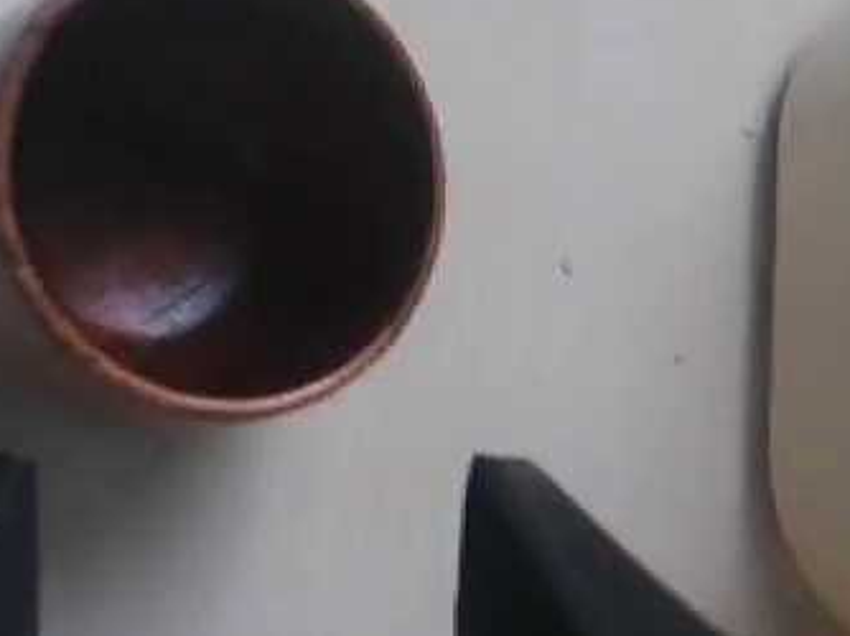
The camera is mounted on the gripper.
Question: Please find the distance between the wooden cup at (184, 194) and the gripper's fingertips. Use millimetres. Roughly is fine.
Answer: The gap is 122 mm.

